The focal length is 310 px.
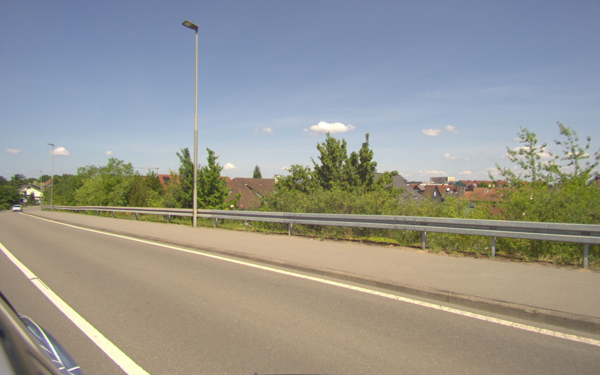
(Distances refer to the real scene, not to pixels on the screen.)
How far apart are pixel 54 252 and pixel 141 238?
2531 mm

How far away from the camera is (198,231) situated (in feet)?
37.1

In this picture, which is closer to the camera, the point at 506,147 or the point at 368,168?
the point at 506,147

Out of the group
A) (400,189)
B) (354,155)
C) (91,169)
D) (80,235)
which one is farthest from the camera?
(91,169)

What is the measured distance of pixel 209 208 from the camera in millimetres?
14797

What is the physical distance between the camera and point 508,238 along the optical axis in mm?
6193

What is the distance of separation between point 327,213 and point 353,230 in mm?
984

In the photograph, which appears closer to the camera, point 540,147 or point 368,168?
point 540,147

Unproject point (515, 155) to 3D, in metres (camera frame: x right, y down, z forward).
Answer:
(7.07, -0.98, 9.99)

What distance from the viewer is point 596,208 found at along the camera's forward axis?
19.5 feet

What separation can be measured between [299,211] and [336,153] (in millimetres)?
5202

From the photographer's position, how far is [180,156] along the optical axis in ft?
55.0

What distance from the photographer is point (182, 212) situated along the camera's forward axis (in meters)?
13.7

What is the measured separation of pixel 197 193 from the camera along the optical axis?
15.4 metres

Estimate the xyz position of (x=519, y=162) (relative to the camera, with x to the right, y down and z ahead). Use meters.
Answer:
(7.19, -0.76, 9.99)

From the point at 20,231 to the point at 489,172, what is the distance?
19577 millimetres

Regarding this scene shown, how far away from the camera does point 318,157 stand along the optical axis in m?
15.0

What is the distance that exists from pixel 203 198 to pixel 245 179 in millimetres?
27747

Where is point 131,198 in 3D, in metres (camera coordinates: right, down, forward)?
(-11.56, 0.84, 22.03)

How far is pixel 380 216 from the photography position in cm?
739

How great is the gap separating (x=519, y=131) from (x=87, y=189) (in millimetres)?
32848

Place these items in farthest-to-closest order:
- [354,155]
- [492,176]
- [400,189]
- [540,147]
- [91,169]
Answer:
1. [91,169]
2. [354,155]
3. [400,189]
4. [492,176]
5. [540,147]

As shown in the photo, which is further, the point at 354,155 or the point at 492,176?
the point at 354,155
